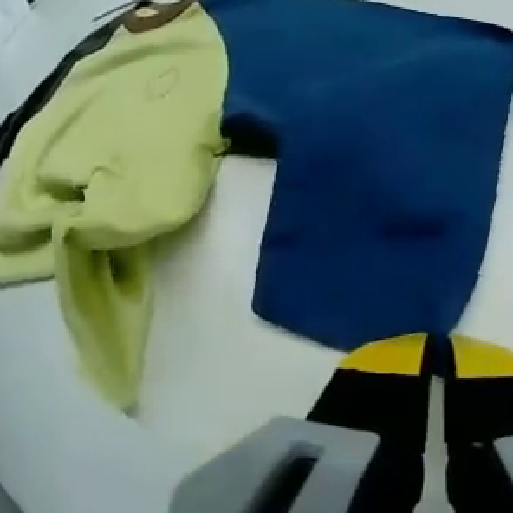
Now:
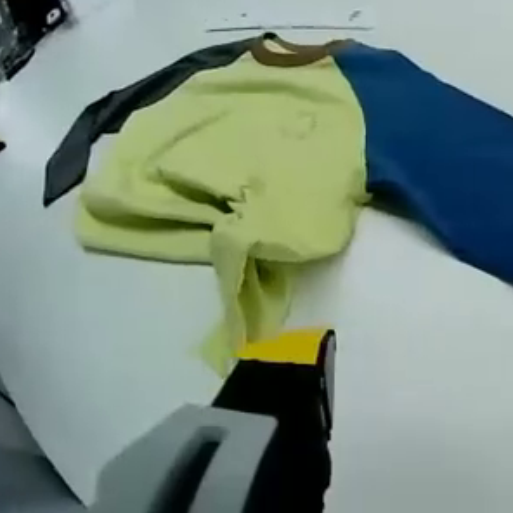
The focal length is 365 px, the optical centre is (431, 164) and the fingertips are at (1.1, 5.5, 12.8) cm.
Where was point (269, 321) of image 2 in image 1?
[130, 325]
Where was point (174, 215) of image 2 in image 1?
[45, 222]
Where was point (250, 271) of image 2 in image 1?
[102, 269]
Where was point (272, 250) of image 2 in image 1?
[101, 235]
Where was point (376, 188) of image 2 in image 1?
[232, 128]
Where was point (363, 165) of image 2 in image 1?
[219, 107]
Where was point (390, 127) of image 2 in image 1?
[256, 56]
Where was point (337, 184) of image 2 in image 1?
[190, 136]
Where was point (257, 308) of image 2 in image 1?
[114, 314]
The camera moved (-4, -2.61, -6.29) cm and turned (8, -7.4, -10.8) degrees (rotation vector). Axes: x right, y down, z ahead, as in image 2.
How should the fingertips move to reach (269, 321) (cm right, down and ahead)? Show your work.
Same point in image 1: (130, 325)
Lens distortion: too large to triangulate
Depth by eye ≈ 18.2 cm
Right of the camera ≈ -9.4 cm
Down from the camera ≈ 9.1 cm
Offset = (right, down, depth) − fingertips = (-9.4, 9.1, 18.2) − (1.1, 5.5, 12.8) = (-10.5, 3.6, 5.4) cm
If I closed now, would that point be between the fingertips? no
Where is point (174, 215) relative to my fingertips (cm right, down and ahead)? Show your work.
Same point in image 1: (45, 222)
Lens distortion: too large to triangulate
Depth by eye ≈ 22.7 cm
Right of the camera ≈ -19.7 cm
Down from the camera ≈ 3.9 cm
Offset = (right, down, depth) − fingertips = (-19.7, 3.9, 22.7) − (1.1, 5.5, 12.8) = (-20.8, -1.6, 9.9) cm
If I closed now, would that point be between the fingertips? no
